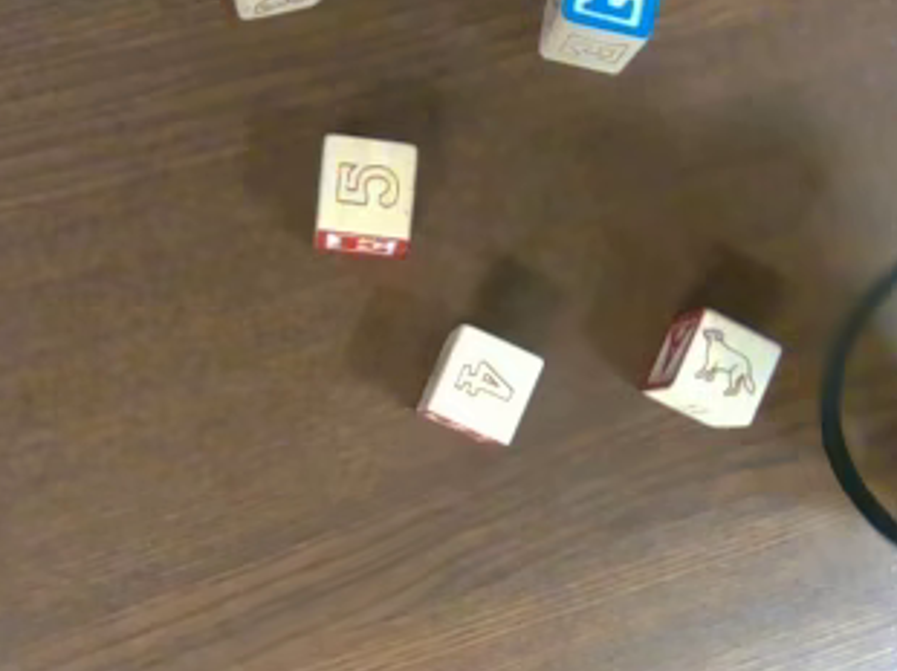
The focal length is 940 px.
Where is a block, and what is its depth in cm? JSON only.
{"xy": [713, 368], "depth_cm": 31.3}
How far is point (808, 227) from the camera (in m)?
0.35
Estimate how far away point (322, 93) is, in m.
0.33
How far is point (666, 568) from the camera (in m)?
0.34
